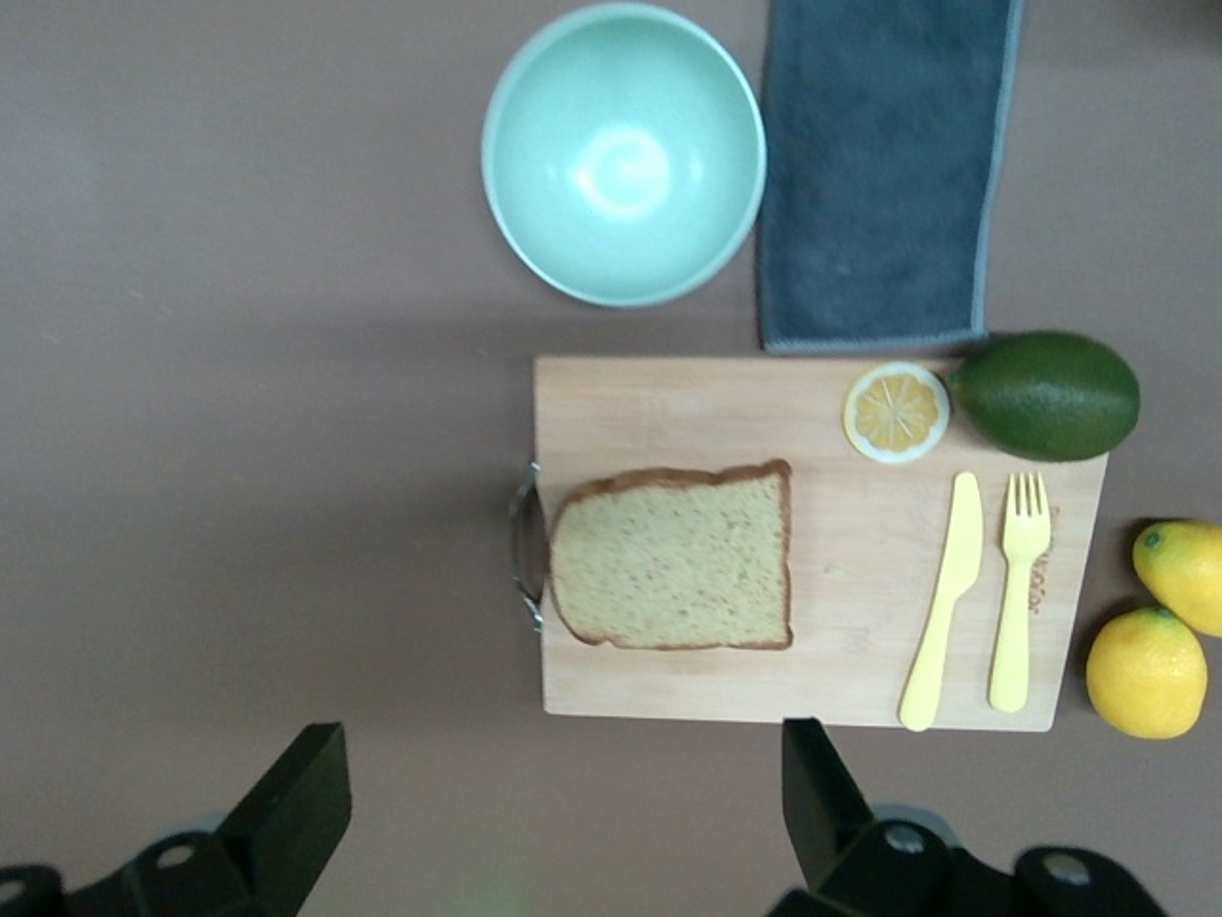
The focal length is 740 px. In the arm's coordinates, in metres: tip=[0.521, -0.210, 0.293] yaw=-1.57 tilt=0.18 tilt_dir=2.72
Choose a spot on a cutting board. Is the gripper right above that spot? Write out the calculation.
Cutting board: at (613, 415)
Spot straight below the gripper: (628, 428)
Offset right in the image ≈ -0.009 m
Offset up in the image ≈ 0.008 m
Image right, in the arm's axes = (cos(yaw), sin(yaw)) = (cos(-1.57), sin(-1.57)) = (0.001, -1.000)
Image up, in the arm's axes = (-sin(yaw), cos(yaw)) = (1.000, 0.001)
Move = offset right · image right + offset up · image up = -0.009 · (0.001, -1.000) + 0.008 · (1.000, 0.001) = (0.008, 0.009) m
New position = tip + move = (0.521, -0.210) + (0.008, 0.009) = (0.529, -0.201) m
Distance to move = √(0.008² + 0.009²) = 0.012 m
Lined up (within 0.02 m)? 0.012 < 0.02, so yes
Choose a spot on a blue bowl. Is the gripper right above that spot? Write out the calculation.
Blue bowl: at (625, 163)
Spot straight below the gripper: (628, 428)
Offset right in the image ≈ -0.001 m
Offset up in the image ≈ 0.145 m
Image right, in the arm's axes = (cos(yaw), sin(yaw)) = (cos(-1.57), sin(-1.57)) = (0.001, -1.000)
Image up, in the arm's axes = (-sin(yaw), cos(yaw)) = (1.000, 0.001)
Move = offset right · image right + offset up · image up = -0.001 · (0.001, -1.000) + 0.145 · (1.000, 0.001) = (0.145, 0.001) m
New position = tip + move = (0.521, -0.210) + (0.145, 0.001) = (0.666, -0.209) m
Distance to move = √(0.145² + 0.001²) = 0.145 m
Lined up (within 0.02 m)? 0.145 ≥ 0.02, so no
